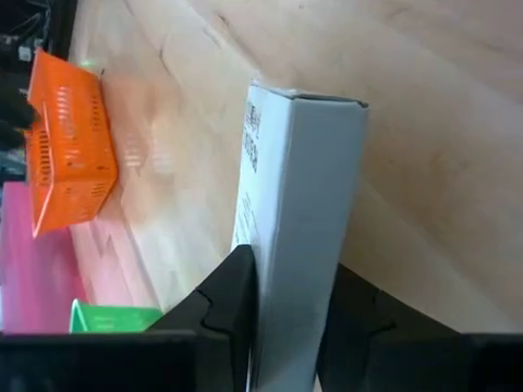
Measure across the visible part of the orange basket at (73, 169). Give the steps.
True span ≈ 15.7 cm
Edges: (64, 61), (76, 222)
Span in pixels = √((76 − 64)² + (222 − 61)²) = 161 px
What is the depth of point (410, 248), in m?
0.111
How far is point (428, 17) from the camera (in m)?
0.106
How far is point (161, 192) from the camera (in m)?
0.250
